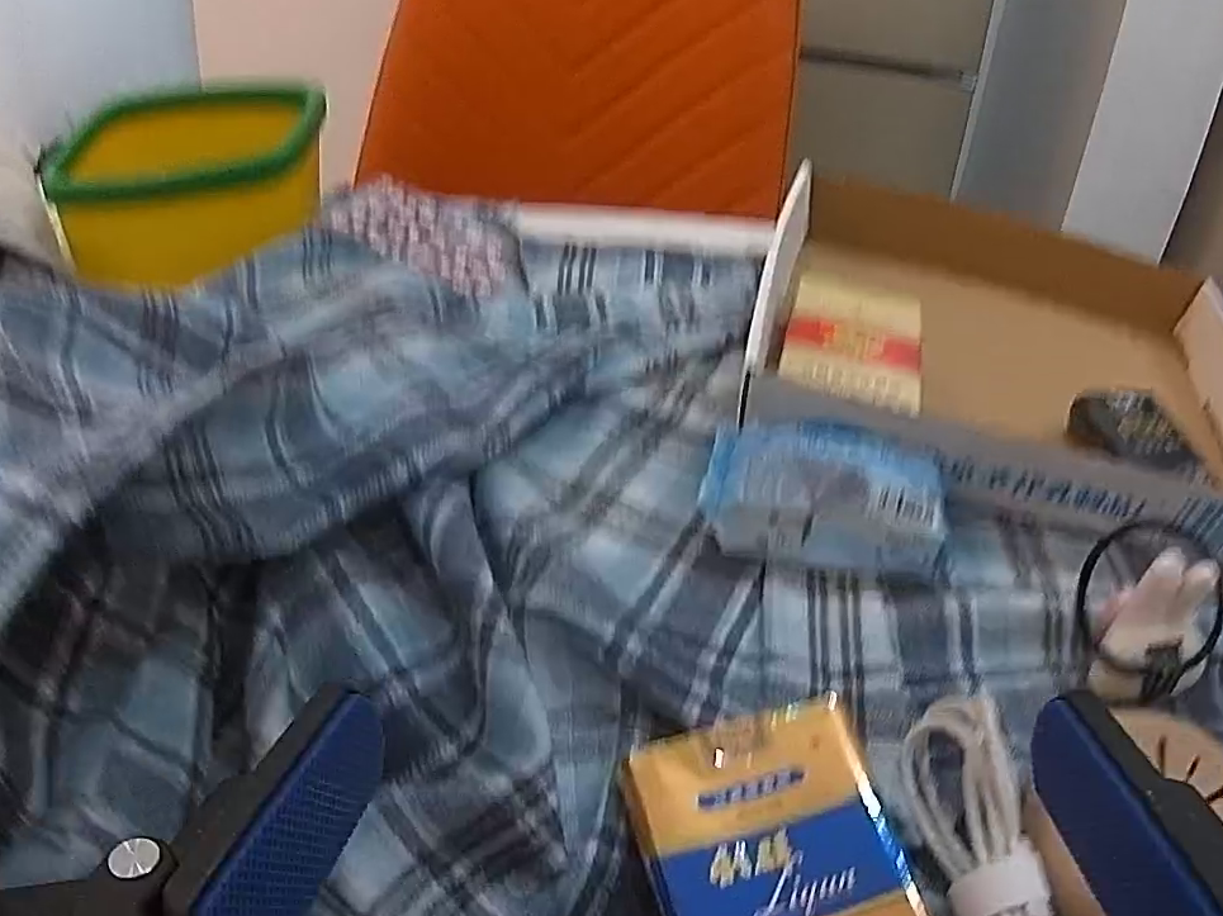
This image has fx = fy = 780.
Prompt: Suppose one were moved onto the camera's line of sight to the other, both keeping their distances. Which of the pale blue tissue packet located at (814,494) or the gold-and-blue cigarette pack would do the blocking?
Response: The gold-and-blue cigarette pack

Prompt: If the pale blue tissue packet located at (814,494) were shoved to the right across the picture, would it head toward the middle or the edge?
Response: The edge

